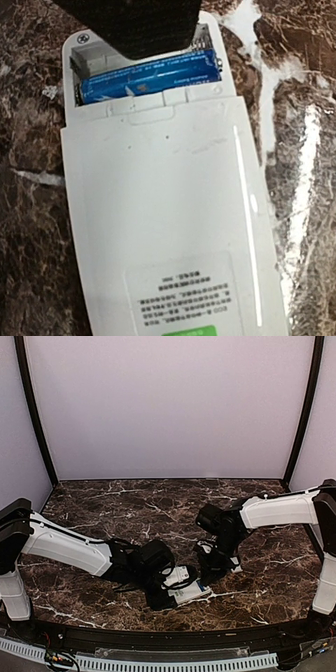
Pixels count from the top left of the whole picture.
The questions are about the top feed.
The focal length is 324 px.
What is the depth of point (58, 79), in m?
0.106
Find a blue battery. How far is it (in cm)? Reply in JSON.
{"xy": [149, 77], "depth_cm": 9.1}
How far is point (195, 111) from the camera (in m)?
0.088
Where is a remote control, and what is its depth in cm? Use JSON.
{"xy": [170, 244], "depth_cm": 8.3}
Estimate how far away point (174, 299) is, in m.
0.081
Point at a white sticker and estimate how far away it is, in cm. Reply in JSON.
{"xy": [185, 313], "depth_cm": 8.1}
